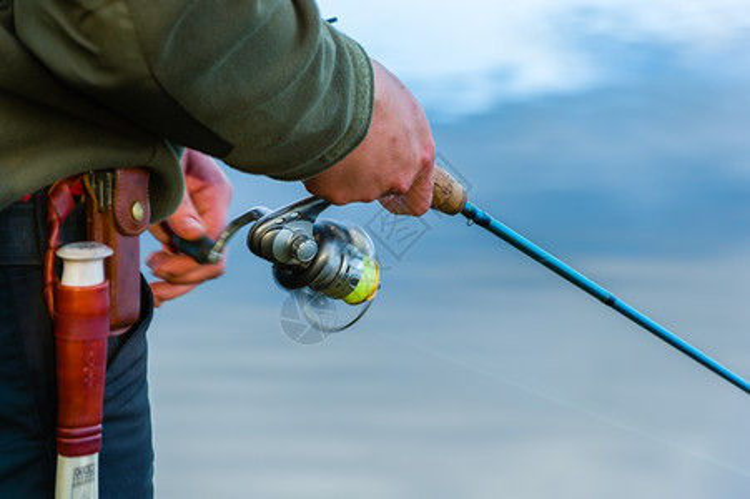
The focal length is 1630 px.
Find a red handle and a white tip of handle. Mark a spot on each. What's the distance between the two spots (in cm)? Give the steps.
Red handle: pixel (80, 366), depth ≈ 100.0 cm
White tip of handle: pixel (83, 263), depth ≈ 99.4 cm
Difference in the image plane ≈ 6.3 cm
Depth difference = 100.0 - 99.4 = 0.6 cm
Straight-line distance = √(difference in the image plane² + depth difference²) = √(6.3² + 0.6²) = 6.3 cm
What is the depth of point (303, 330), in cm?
127.7
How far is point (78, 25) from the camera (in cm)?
91.1
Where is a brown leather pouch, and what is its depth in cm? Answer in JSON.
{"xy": [120, 235], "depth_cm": 102.1}
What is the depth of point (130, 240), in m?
1.033
